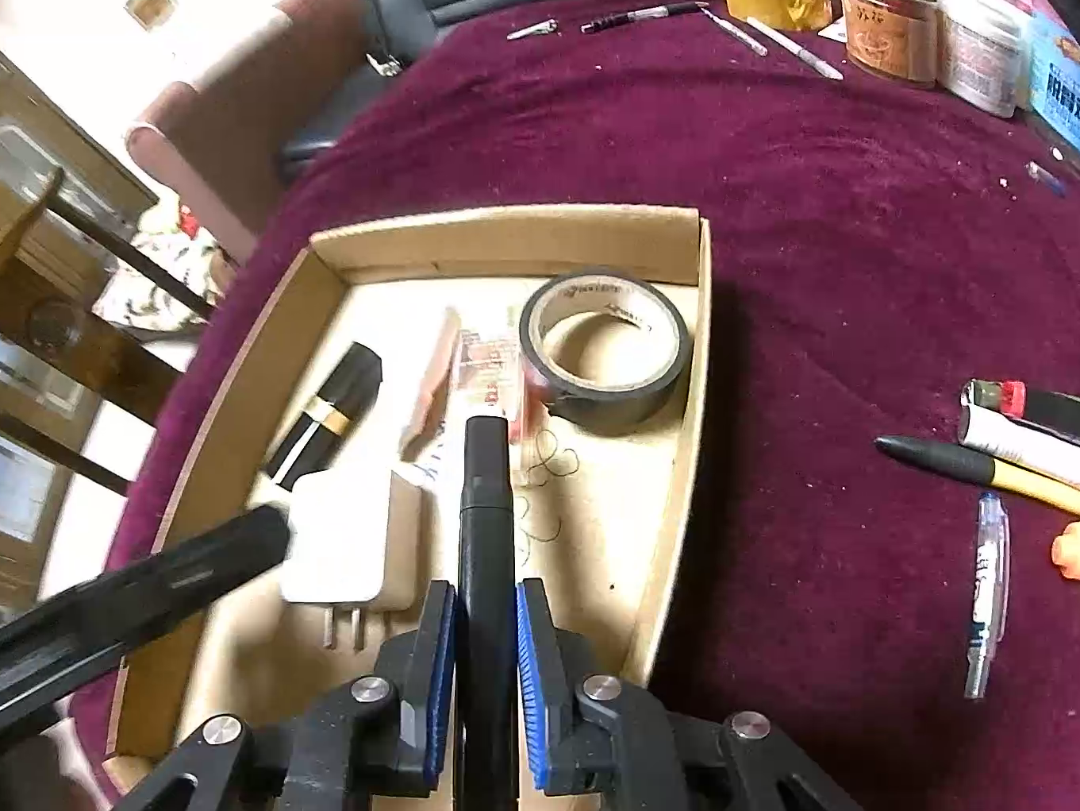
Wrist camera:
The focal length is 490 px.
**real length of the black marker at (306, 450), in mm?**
about 71 mm

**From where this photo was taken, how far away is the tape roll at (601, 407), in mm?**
about 155 mm

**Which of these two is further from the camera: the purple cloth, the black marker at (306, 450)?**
the black marker

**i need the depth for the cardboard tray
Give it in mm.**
about 156 mm

